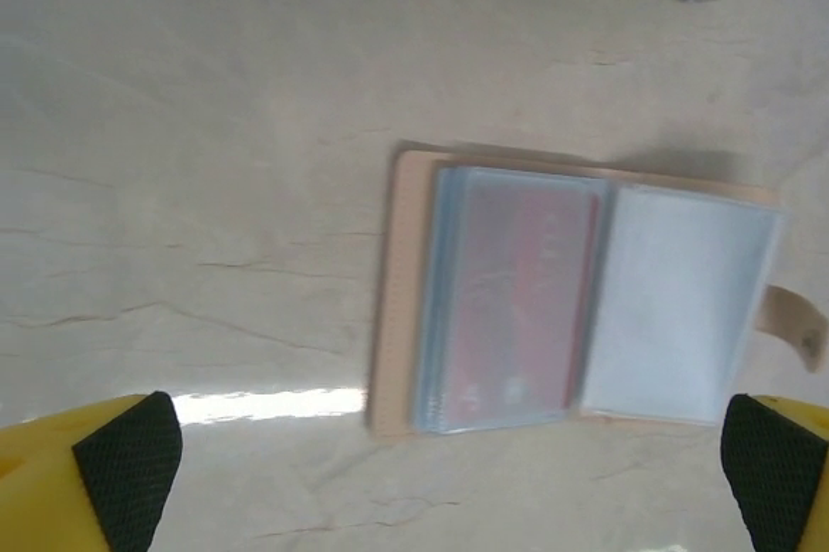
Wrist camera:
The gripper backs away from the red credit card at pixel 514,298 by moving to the left.
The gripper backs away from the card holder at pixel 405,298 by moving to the right.
